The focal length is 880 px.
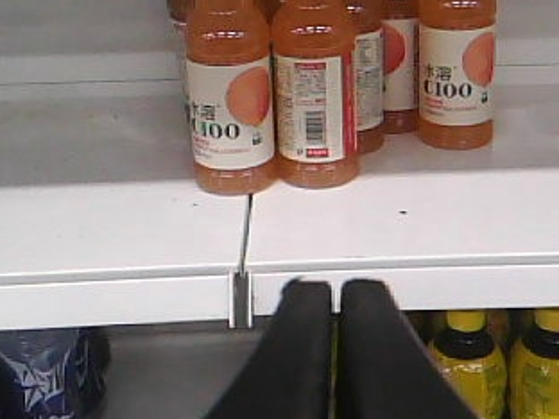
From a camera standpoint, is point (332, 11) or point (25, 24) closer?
point (332, 11)

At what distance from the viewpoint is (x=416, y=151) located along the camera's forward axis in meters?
0.731

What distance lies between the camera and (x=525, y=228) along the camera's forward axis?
60.6cm

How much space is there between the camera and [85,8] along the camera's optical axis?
2.799ft

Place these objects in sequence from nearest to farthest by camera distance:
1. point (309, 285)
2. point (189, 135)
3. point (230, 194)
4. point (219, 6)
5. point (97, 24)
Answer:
point (309, 285), point (219, 6), point (230, 194), point (189, 135), point (97, 24)

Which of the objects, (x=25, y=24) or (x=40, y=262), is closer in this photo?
(x=40, y=262)

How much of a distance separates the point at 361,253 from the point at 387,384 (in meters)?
0.502

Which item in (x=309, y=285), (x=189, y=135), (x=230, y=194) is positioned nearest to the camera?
(x=309, y=285)

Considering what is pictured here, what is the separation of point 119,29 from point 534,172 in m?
0.424

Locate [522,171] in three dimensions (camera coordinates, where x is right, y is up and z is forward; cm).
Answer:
(19.1, 3.0, 69.1)

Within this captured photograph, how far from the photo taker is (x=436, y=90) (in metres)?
0.718

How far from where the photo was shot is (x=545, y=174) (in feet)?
2.238

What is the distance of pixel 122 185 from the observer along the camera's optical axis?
70.3 centimetres

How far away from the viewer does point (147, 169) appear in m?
0.725

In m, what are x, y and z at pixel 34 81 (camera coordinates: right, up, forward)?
(-0.241, 0.127, 0.883)

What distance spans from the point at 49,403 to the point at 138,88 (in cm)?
30.3

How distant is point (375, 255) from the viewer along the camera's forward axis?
58.7 cm

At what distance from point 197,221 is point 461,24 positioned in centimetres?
25.8

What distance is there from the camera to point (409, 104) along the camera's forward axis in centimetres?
75.7

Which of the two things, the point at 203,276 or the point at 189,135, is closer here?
the point at 203,276

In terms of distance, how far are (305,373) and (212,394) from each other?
87.1 cm

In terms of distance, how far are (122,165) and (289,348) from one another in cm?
65.2

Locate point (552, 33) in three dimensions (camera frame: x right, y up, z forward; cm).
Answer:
(27.0, 17.4, 85.2)
